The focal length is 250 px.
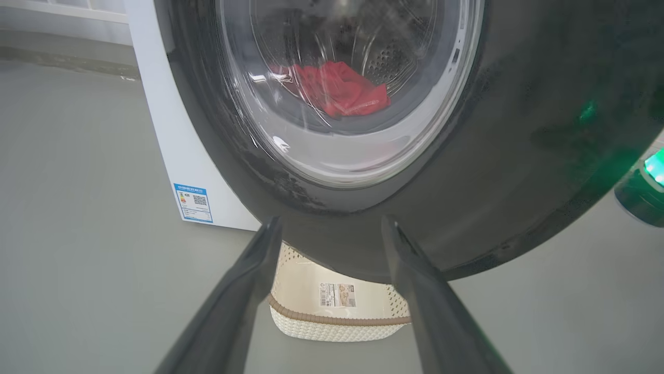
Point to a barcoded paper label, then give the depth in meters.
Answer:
[337,294], 0.564 meters

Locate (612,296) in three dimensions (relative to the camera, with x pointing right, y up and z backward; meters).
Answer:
(0.830, -0.282, -0.703)

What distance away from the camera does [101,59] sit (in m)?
1.114

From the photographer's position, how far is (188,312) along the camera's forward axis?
0.481m

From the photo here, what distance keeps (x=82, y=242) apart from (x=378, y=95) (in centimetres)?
70.7

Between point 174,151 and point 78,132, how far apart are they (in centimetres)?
68.3

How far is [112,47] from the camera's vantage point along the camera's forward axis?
4.080 ft

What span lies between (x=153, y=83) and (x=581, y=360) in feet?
3.398

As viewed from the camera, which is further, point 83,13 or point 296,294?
point 83,13

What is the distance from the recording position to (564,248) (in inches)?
32.70

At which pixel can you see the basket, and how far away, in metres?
[337,319], 0.376 metres

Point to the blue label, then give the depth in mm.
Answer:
[193, 203], 564 mm

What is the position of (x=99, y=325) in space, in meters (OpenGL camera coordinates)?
(-0.420, -0.225, -0.435)

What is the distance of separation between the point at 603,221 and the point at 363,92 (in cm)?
124.2

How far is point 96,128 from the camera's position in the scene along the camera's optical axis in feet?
2.797

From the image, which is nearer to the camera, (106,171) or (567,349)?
(567,349)

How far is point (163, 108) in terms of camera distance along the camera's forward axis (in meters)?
0.417

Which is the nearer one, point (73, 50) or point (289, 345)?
point (289, 345)

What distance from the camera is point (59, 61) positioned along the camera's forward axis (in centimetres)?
109.7

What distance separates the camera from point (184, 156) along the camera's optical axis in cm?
48.0
